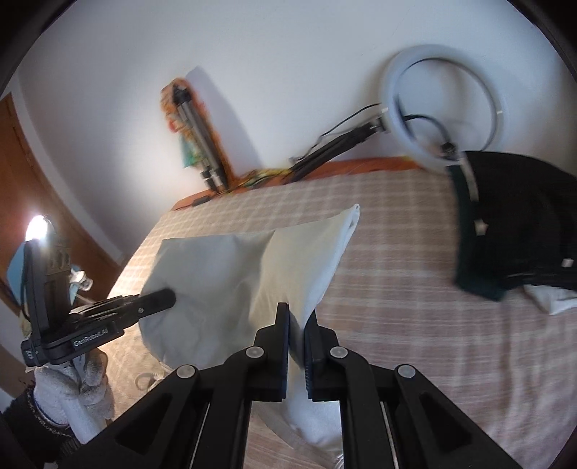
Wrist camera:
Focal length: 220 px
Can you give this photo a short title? Gripper Handling Pale Cloth
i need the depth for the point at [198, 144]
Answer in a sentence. The distance from the camera to the point at [198, 144] comes out to 0.465 m.
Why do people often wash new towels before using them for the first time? Washing removes loose fibres and leftover finishing chemicals, which helps the towels absorb water better.
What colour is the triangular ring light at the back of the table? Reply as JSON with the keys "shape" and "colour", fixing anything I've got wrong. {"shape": "round", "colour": "white"}
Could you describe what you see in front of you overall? A pale cloth is being held up over a table with a checked covering, with black gripper fingers in front of it and another black gripper device held by a gloved hand on the left. A dark cloth lies on the right, and a white ring-shaped object on a black arm stands at the back near a plain pale wall.
